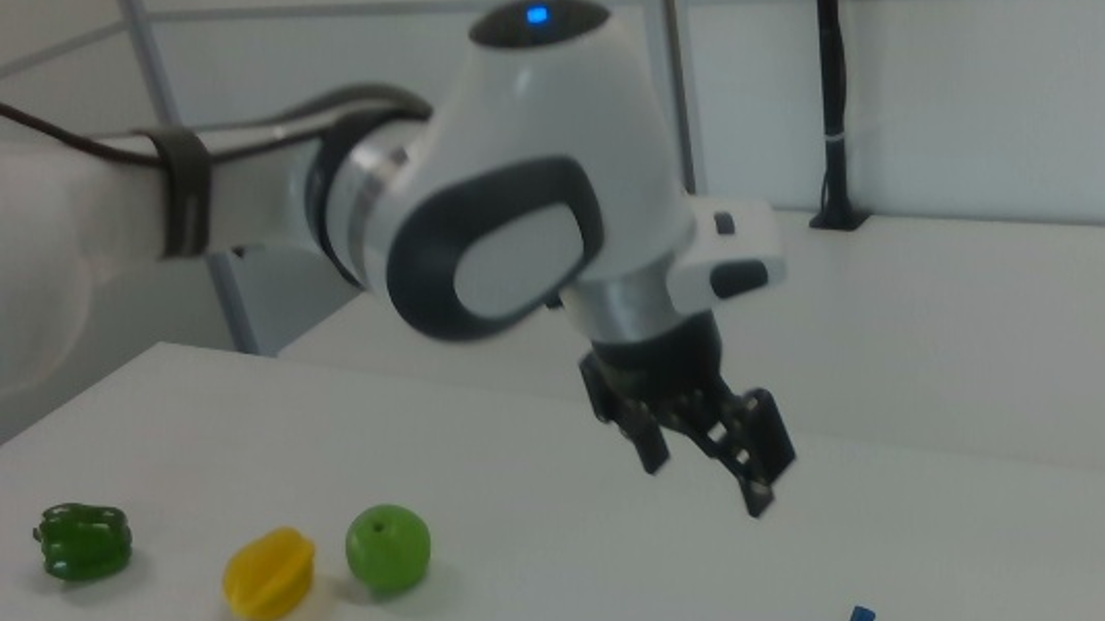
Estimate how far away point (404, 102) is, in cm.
66.9
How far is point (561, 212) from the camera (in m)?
0.60
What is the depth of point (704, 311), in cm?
72.4
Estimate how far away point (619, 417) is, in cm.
84.2
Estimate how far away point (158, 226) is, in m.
0.61
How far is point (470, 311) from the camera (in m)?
0.60
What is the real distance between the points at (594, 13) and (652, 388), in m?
0.22
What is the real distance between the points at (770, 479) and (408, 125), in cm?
29.4
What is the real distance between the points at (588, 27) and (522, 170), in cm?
7.3
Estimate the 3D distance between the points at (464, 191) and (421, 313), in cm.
6.2
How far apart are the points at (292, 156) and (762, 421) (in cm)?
29.9
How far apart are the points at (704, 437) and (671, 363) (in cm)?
6.8
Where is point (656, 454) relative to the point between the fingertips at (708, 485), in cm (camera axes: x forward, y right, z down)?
1.7, -3.5, -2.1
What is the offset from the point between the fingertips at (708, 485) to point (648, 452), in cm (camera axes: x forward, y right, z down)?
0.9, -4.1, -2.3
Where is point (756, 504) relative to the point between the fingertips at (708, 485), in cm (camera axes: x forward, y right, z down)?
-4.1, 2.9, 1.2
